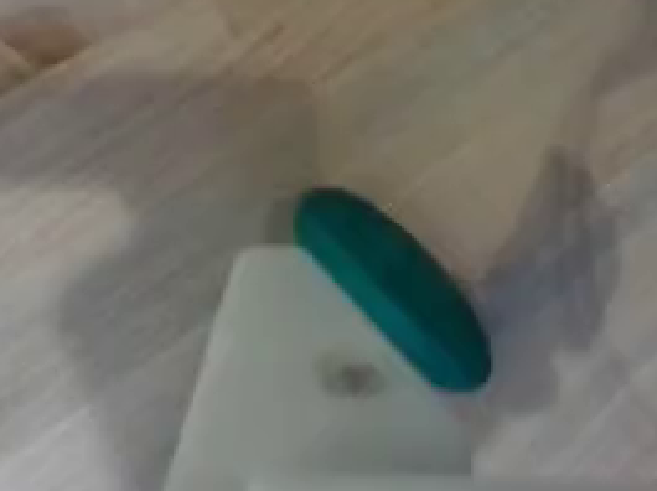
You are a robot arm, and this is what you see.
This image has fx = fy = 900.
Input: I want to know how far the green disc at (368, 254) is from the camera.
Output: Around 289 mm.
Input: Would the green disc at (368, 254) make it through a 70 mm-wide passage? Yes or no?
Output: Yes.
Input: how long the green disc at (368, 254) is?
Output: Around 88 mm.
